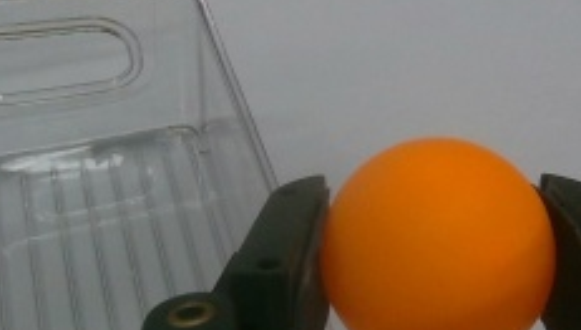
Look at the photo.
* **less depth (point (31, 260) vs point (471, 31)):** point (31, 260)
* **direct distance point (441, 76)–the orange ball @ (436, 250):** 21.8 centimetres
